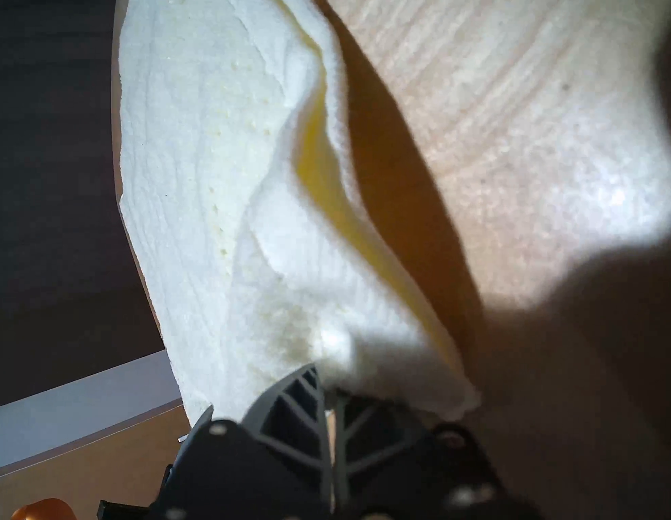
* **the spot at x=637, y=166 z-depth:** 41 mm.
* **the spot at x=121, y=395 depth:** 1130 mm.
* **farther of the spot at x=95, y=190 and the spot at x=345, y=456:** The spot at x=95, y=190.
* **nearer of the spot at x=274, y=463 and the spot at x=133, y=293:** The spot at x=274, y=463.
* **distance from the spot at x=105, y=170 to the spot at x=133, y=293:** 996 mm.
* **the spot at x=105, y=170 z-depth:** 1088 mm.
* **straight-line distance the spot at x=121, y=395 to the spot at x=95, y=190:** 774 mm.
